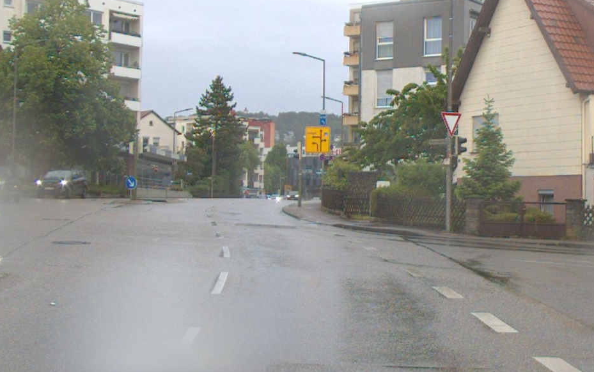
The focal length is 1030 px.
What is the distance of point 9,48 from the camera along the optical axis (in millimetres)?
74355

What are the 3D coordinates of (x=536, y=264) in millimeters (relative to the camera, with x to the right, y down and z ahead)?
(4605, 1448, 19569)

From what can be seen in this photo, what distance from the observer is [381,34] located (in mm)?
64656

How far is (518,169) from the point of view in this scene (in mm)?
35165

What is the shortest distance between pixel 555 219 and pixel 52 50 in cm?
4954

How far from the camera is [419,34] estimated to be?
6288 cm

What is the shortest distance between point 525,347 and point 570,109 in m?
24.2

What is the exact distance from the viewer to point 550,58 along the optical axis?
110 feet

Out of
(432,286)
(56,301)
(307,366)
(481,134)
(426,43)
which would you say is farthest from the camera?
(426,43)

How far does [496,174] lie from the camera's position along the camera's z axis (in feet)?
104

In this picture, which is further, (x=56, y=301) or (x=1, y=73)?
(x=1, y=73)

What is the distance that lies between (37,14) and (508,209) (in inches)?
2099

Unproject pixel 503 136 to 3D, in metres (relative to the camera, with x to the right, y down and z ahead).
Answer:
(6.48, -1.47, 32.03)

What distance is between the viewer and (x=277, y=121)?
205 ft

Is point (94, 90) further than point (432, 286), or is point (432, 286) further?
point (94, 90)

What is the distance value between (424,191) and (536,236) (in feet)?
23.7

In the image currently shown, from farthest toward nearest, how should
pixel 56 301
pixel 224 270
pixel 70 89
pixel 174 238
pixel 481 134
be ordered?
pixel 70 89 > pixel 481 134 > pixel 174 238 > pixel 224 270 > pixel 56 301

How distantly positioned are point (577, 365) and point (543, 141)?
2585cm

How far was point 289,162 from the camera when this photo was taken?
6241 cm

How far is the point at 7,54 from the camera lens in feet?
242

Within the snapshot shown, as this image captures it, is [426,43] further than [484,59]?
Yes

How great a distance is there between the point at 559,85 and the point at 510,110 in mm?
2803

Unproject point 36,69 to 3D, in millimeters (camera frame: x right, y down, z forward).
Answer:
(-17390, -7448, 71244)
